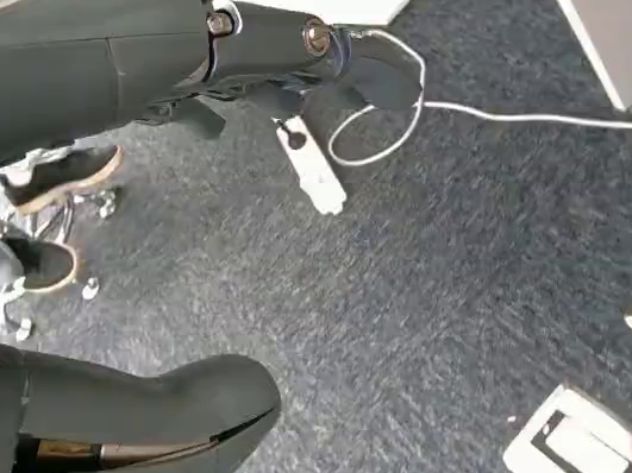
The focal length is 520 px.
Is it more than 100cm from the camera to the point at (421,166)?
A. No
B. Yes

A

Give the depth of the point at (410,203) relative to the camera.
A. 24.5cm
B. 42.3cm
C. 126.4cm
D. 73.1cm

D

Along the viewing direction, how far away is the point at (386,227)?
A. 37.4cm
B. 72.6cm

B

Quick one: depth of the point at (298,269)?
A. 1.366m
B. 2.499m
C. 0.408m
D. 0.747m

D

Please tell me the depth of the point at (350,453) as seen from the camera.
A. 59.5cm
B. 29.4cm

A

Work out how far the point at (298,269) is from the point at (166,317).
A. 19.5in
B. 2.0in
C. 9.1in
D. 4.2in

C

